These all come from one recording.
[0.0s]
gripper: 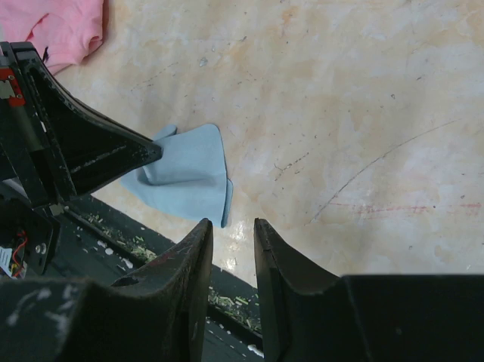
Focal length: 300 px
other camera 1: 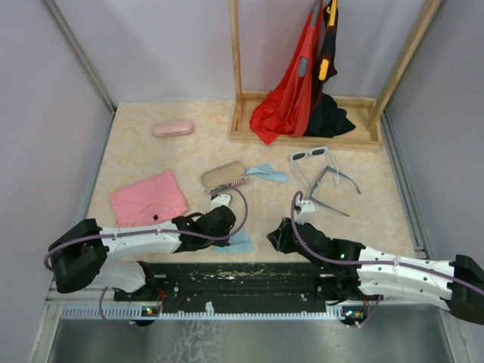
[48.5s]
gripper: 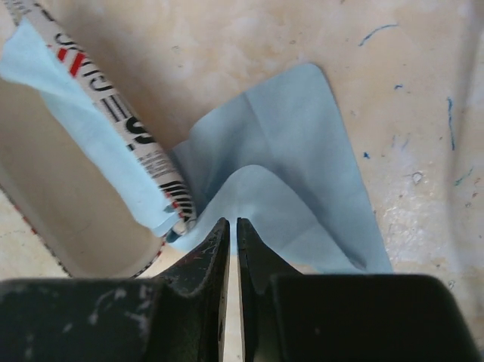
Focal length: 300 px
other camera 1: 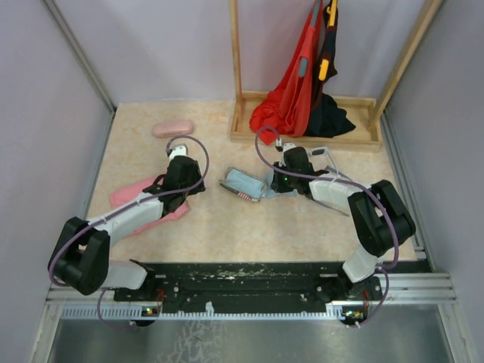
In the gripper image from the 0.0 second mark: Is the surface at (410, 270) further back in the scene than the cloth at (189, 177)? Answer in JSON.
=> {"value": false}
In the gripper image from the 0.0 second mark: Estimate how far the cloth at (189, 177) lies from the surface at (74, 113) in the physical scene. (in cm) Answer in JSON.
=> {"value_cm": 10.3}
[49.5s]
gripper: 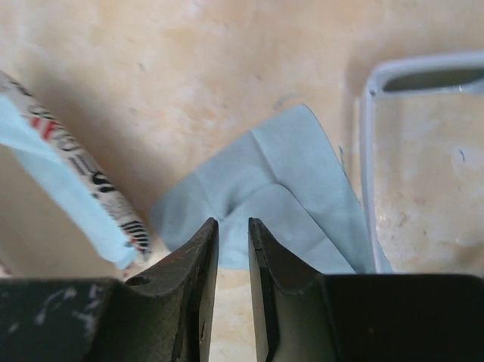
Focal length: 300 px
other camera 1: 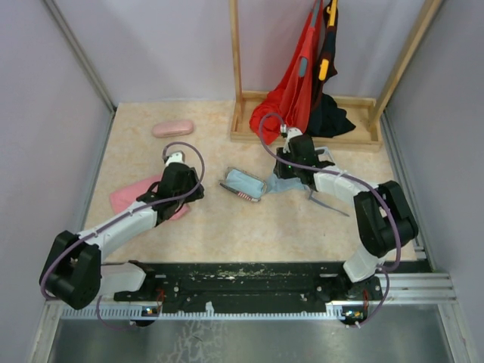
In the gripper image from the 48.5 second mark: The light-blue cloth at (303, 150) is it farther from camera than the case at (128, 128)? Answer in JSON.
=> {"value": true}
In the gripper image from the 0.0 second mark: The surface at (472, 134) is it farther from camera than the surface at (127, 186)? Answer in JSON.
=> {"value": false}
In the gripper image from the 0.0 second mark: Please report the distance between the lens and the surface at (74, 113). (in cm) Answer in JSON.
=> {"value_cm": 19.5}
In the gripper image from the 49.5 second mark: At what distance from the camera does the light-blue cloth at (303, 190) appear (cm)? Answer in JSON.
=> {"value_cm": 18.9}
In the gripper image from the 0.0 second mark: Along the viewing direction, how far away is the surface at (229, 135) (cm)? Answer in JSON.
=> {"value_cm": 24.7}
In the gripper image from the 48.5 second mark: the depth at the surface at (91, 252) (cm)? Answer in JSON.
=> {"value_cm": 17.1}
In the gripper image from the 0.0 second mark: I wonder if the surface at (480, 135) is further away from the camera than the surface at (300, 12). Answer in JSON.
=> {"value": false}
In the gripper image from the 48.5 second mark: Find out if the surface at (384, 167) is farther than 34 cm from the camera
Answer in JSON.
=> {"value": false}
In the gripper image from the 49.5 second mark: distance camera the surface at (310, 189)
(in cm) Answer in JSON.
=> {"value_cm": 18.8}
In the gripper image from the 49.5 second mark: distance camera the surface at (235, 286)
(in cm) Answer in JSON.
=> {"value_cm": 20.5}
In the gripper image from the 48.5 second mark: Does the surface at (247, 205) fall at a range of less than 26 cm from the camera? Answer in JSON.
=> {"value": true}
